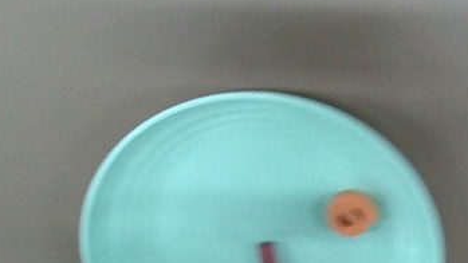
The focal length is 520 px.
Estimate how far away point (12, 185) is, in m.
0.303
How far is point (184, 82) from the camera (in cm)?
27.4
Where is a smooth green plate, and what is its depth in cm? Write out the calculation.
Location: (227, 172)
Edge pixels: (79, 239), (441, 236)
Apparent size = sqrt((441 - 79)^2 + (239 - 236)^2) = 362 px
True size: about 19.4 cm
Distance from the camera = focal length * true size / apparent size = 520 * 19.4 / 362 = 27.9 cm
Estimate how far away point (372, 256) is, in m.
0.300
